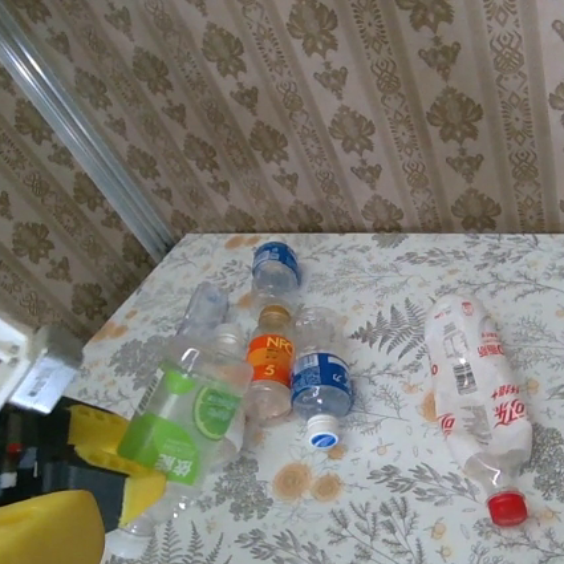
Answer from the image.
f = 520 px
Prompt: Reading the picture like a line of English text, which of the red-capped bottle seen at x=475, y=388 or the blue-labelled bottle seen at x=320, y=382 would you reach first?
Response: the blue-labelled bottle

Prompt: Starting at the blue-labelled bottle seen at x=320, y=382 in the picture, which horizontal direction leads toward the red-capped bottle seen at x=475, y=388, right or left?
Response: right

